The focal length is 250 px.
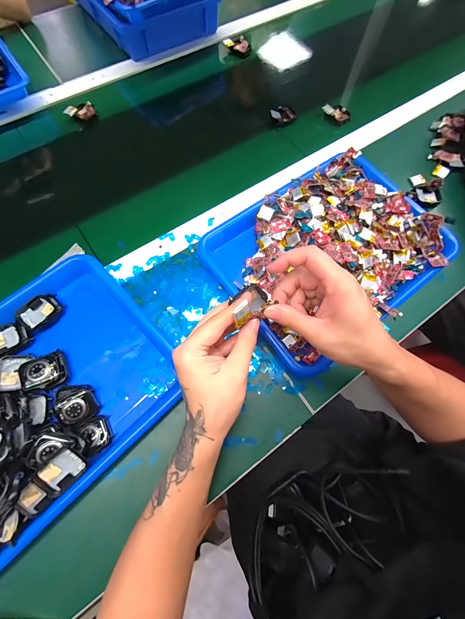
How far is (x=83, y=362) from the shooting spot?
333 millimetres

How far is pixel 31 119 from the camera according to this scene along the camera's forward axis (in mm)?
520

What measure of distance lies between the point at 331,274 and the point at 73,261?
332 mm

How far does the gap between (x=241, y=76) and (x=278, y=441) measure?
1369 millimetres

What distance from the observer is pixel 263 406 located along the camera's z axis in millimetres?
323

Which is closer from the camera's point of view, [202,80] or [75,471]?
[75,471]

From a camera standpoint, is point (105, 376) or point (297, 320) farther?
point (105, 376)

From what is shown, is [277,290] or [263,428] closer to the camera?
[277,290]

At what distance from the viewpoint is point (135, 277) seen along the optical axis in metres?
0.38

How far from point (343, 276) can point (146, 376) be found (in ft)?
0.85

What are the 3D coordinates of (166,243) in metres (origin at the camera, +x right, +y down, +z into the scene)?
(-0.103, -0.104, 0.395)

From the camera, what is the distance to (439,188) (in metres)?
0.43

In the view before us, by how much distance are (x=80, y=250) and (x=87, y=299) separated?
85 millimetres

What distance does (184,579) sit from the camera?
0.780 feet

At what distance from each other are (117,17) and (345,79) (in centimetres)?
87.0

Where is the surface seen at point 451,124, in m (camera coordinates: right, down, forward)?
(0.421, -0.357, 0.484)

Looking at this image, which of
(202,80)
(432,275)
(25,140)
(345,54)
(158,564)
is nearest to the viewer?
(158,564)

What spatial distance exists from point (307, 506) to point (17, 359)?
424mm

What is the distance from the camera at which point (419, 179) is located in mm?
436

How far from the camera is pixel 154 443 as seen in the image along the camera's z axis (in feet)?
1.02

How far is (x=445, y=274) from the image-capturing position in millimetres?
392

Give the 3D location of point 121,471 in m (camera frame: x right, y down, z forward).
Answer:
(-0.132, 0.192, 0.298)

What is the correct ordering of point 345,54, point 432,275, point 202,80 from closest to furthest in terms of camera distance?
point 432,275, point 202,80, point 345,54
